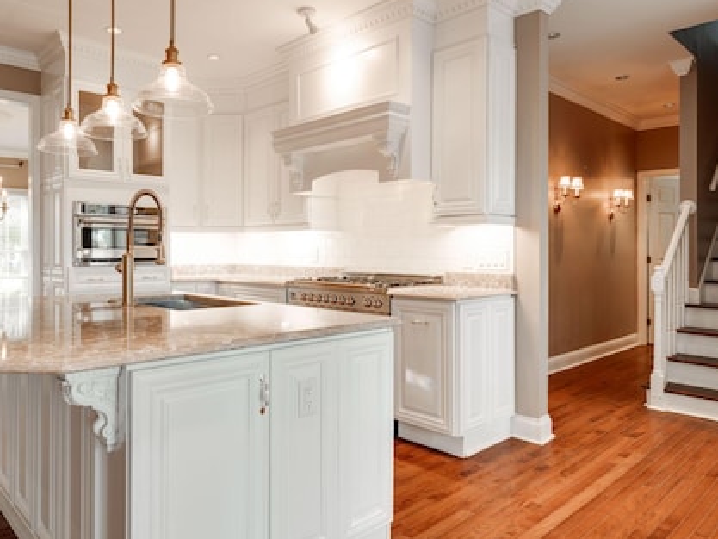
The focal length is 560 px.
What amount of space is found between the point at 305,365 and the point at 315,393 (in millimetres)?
115

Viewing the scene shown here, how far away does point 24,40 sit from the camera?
401 centimetres

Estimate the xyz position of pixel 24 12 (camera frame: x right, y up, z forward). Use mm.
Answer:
(-2294, 1764, 3547)

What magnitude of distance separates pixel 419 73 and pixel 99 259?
282 centimetres

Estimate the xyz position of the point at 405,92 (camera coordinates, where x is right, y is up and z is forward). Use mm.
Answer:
(297, 1173, 3676)

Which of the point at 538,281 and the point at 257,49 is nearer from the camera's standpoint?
the point at 538,281

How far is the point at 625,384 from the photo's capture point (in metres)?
5.18

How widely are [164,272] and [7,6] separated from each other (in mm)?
2300

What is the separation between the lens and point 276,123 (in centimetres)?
504

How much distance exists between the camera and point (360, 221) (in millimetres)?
4830

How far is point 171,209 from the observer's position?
5.07 m

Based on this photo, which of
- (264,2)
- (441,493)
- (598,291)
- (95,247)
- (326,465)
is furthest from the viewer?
(598,291)

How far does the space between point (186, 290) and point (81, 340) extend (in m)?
3.62

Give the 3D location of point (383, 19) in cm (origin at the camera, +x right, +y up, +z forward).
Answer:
(16, 169, 374)

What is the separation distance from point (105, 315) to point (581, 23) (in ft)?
12.6

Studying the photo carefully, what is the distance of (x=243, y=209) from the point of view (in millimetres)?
5380

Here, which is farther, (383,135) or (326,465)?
(383,135)

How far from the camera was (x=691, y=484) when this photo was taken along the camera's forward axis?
3.14m

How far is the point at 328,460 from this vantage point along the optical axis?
205 centimetres

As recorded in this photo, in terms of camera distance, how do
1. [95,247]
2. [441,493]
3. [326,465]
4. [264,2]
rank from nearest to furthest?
1. [326,465]
2. [441,493]
3. [264,2]
4. [95,247]

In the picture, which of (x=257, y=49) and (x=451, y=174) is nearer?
(x=451, y=174)

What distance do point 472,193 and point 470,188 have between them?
0.04 meters

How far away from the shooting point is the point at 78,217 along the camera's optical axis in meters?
4.13
